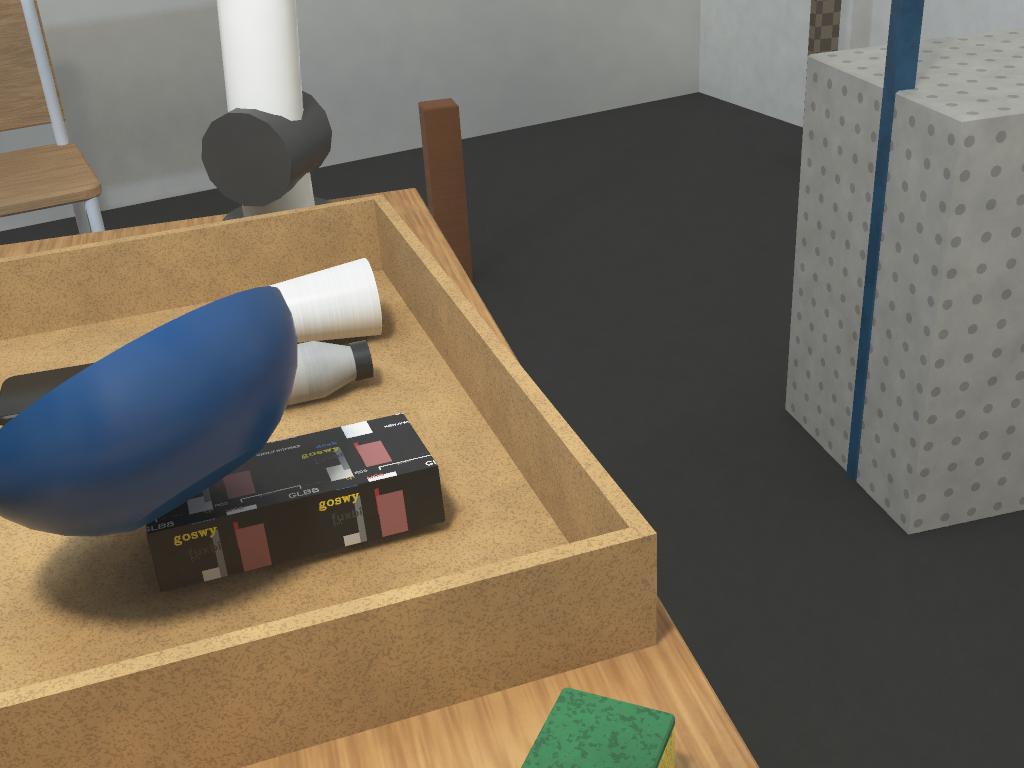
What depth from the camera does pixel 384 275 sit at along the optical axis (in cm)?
110.5

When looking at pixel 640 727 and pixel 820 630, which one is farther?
pixel 820 630

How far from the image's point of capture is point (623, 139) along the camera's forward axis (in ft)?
13.47

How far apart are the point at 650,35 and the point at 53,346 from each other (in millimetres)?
3769

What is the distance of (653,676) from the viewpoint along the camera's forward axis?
0.61 m

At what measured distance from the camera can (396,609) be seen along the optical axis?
1.827 ft

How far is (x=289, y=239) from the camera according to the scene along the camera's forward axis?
107.3cm

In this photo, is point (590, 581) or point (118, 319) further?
point (118, 319)

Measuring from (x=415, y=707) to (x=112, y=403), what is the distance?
0.708ft

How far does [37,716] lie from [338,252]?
644 mm

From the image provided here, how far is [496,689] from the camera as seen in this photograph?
1.976 ft

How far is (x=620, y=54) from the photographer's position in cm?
438.8

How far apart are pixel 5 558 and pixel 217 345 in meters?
0.27

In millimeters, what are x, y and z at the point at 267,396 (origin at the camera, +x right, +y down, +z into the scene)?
(-132, 7, 615)

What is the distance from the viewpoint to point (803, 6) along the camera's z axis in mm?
3940

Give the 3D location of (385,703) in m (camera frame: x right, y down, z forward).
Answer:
(-0.064, 0.162, 0.581)

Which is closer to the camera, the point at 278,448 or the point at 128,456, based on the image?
the point at 128,456
